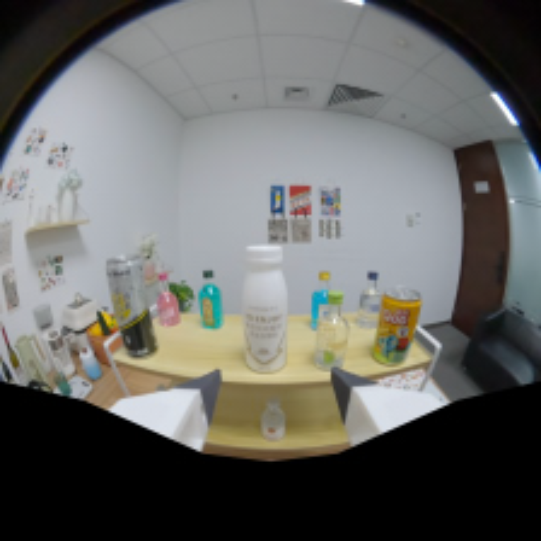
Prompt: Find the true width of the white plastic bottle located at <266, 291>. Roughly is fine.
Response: approx. 5 centimeters

